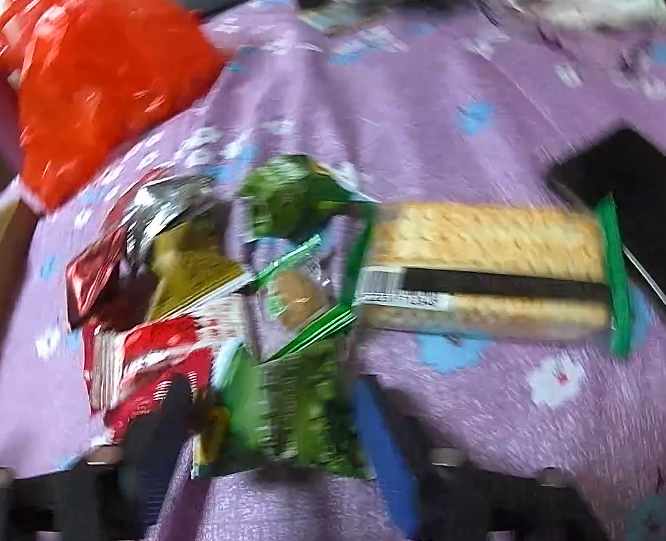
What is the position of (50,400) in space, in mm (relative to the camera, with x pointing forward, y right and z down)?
(168, -162, 77)

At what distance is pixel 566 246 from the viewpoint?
4.62 inches

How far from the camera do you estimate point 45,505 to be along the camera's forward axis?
51mm

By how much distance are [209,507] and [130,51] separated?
36.2 cm

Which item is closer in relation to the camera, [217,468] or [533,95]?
[217,468]

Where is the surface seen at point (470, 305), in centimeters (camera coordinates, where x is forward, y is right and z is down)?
(12.0, 4.6, 1.1)

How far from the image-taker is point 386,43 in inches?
11.11

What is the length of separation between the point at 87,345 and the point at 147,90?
254 mm

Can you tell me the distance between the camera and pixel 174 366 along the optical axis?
0.136m

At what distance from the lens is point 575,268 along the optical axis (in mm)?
113

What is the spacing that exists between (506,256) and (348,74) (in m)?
0.204

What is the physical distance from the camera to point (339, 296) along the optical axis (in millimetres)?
145

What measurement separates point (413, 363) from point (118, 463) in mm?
101

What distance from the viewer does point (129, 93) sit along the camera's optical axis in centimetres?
29.3

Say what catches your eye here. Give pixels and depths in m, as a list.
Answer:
- green packet [303, 413]: 0.104 m
- cracker pack [483, 270]: 0.124 m

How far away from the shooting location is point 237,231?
191 mm

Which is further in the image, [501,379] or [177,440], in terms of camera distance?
[501,379]

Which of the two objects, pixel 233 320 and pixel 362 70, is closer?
pixel 233 320
